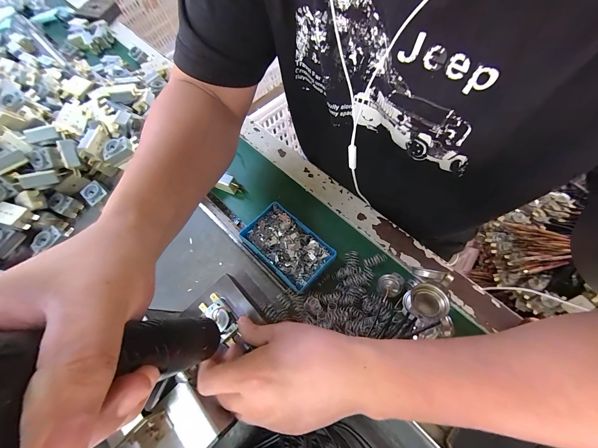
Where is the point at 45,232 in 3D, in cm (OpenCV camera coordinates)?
(-34.1, 1.1, 34.5)

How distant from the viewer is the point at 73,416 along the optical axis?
0.080m

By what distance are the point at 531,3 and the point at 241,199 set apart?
0.343m

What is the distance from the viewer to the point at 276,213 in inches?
14.14

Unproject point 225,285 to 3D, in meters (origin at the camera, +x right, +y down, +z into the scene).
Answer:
(-0.083, 0.069, 0.289)

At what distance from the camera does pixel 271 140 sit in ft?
1.408

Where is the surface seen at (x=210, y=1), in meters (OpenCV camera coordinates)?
(-0.078, -0.196, 0.226)

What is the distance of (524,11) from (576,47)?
3.4 cm

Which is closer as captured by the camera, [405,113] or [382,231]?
[405,113]

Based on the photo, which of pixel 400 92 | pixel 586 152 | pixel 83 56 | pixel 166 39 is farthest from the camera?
pixel 166 39

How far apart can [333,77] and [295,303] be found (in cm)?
24.0

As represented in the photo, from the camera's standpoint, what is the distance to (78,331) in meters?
0.090

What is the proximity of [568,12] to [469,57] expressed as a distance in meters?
0.048

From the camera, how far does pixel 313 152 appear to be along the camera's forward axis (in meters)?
0.382

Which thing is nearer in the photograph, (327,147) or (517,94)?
(517,94)

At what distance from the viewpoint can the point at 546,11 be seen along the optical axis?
137mm

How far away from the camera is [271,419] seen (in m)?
0.194

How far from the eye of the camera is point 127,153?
362 millimetres

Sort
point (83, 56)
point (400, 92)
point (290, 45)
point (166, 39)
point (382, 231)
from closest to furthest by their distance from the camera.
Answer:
point (400, 92)
point (290, 45)
point (382, 231)
point (83, 56)
point (166, 39)

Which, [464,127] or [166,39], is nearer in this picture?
[464,127]

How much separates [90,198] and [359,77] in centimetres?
38.2

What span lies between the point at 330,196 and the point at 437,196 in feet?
0.455

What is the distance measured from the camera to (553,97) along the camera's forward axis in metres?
0.155
